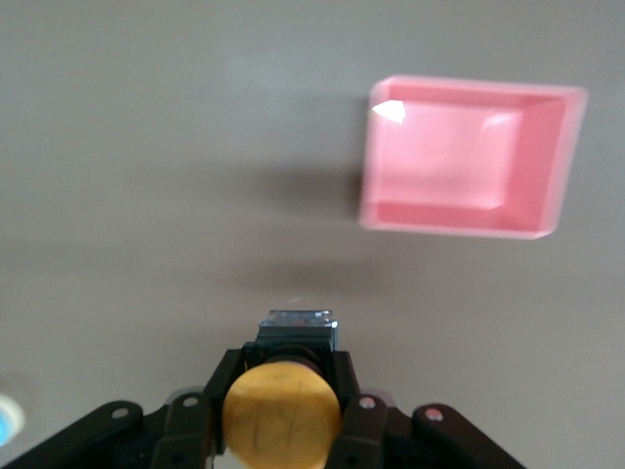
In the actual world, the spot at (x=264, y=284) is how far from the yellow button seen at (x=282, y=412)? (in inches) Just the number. 10.3
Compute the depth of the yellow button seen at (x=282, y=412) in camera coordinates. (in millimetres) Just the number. 116
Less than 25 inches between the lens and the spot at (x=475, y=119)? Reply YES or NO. YES
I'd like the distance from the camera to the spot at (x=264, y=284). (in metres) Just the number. 0.376
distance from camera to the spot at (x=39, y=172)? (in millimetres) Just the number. 346
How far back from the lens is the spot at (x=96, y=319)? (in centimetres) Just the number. 38.5
